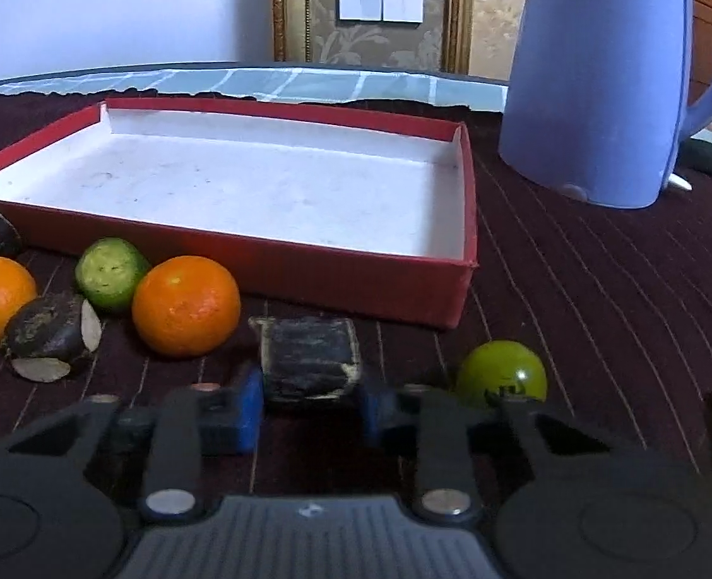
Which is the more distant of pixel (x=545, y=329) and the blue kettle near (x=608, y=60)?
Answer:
the blue kettle near (x=608, y=60)
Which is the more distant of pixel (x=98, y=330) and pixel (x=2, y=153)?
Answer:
pixel (x=2, y=153)
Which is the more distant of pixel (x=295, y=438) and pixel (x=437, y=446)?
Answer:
pixel (x=295, y=438)
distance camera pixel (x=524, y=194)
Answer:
0.314 metres
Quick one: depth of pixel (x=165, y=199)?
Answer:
0.277 metres
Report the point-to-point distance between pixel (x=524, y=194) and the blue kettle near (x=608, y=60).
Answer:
0.115 metres
